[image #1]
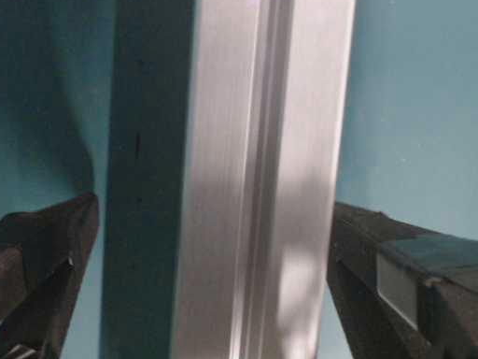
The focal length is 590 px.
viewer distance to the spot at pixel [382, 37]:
17.8 centimeters.
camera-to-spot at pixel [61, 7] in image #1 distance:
16.1 centimeters.
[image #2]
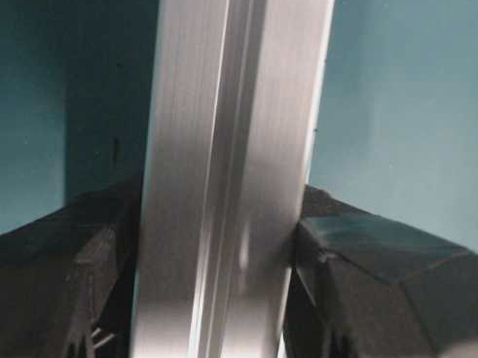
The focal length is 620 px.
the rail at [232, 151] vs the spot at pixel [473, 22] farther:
The spot at pixel [473, 22].
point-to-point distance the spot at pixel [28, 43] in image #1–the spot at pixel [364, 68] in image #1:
9.8 centimeters.
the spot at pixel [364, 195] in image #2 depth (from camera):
18.8 centimeters.
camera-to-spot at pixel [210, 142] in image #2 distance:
11.1 centimeters.
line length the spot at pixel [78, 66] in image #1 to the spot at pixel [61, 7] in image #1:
1.7 centimeters.
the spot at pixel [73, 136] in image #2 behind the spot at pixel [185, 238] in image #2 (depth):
5.2 centimeters.
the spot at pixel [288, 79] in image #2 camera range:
10.8 centimeters.
